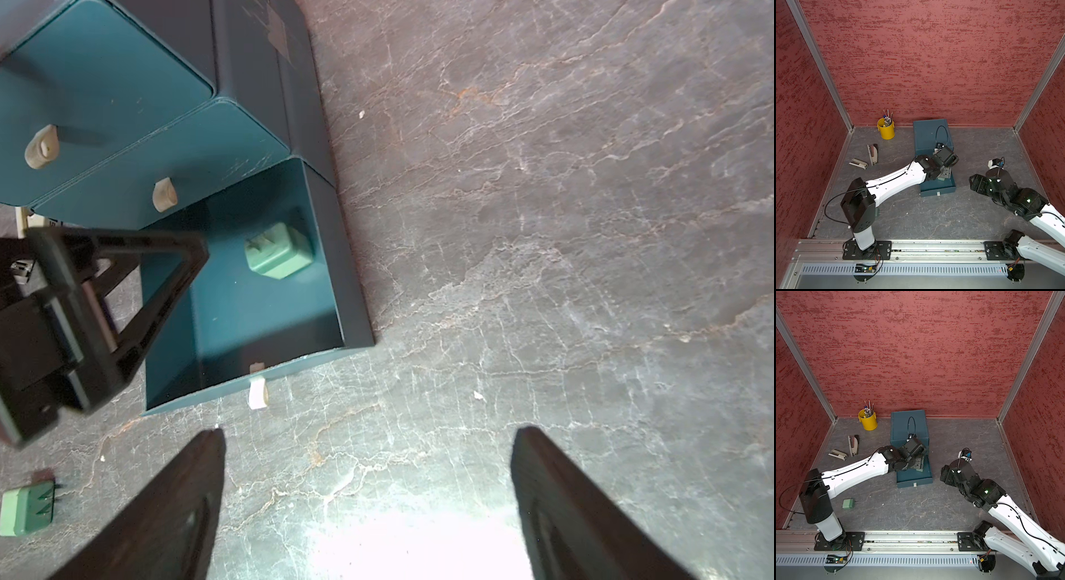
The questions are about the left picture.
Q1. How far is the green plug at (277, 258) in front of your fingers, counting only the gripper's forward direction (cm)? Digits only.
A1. 20.0

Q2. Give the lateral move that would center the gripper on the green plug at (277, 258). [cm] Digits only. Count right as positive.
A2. -7.0

